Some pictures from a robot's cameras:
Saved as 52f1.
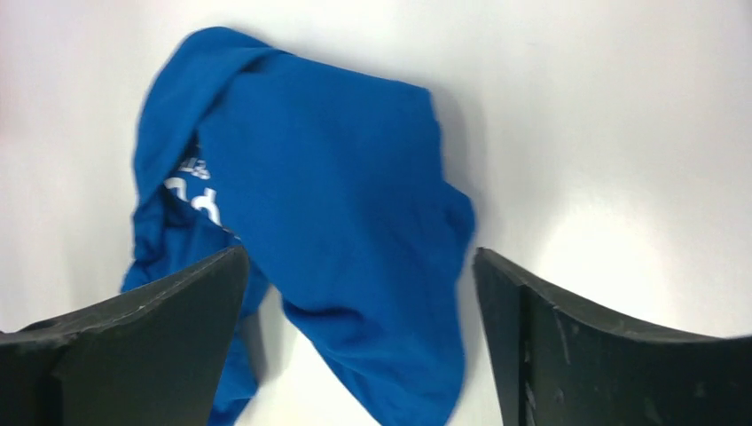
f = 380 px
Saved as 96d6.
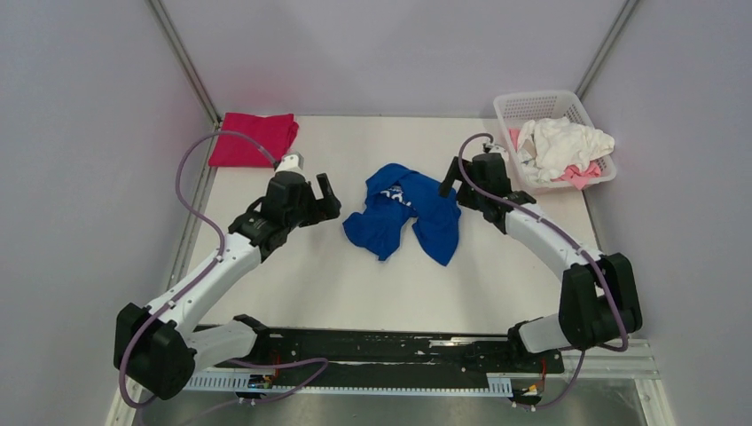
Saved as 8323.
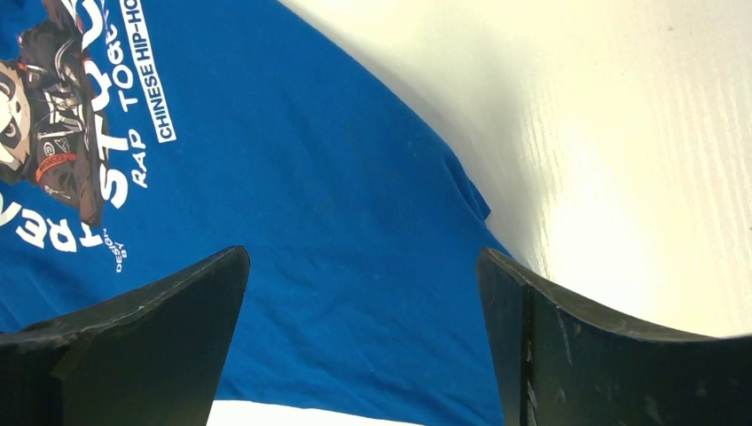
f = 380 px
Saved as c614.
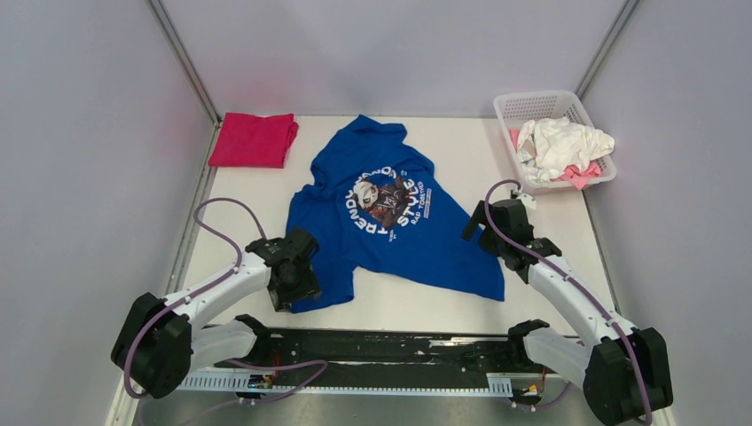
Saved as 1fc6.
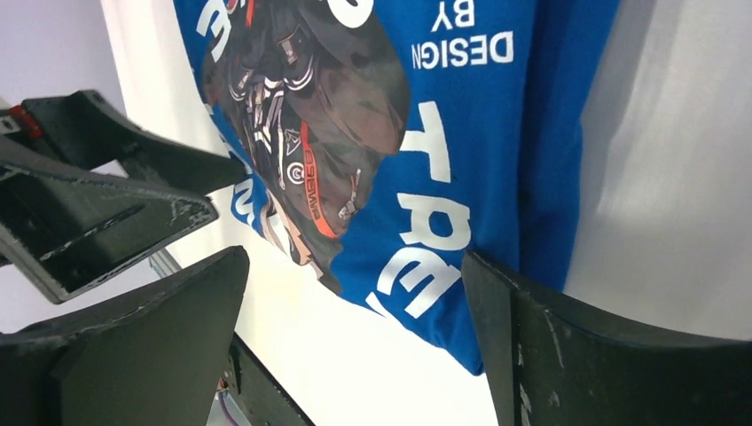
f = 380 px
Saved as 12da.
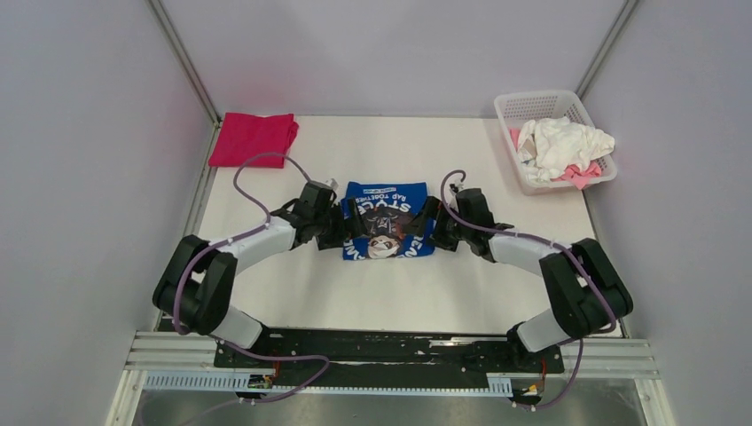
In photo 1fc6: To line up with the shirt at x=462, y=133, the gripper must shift right.
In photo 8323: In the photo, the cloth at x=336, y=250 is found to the left of the gripper.
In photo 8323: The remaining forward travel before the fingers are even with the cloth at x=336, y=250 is 47 millimeters.
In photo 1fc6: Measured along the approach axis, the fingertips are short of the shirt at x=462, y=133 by 11 millimeters.
